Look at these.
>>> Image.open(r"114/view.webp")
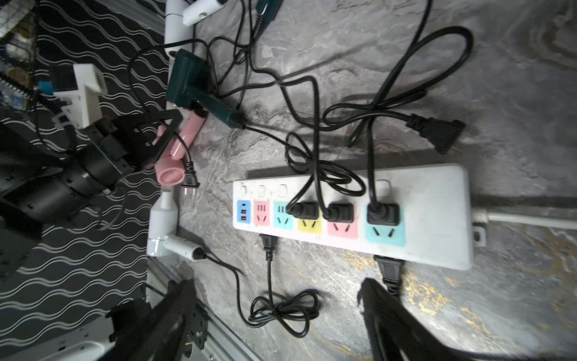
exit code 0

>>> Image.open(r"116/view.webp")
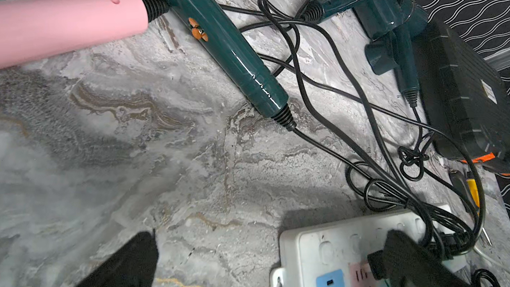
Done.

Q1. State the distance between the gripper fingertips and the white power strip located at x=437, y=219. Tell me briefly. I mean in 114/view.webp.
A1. The gap is 15 cm.

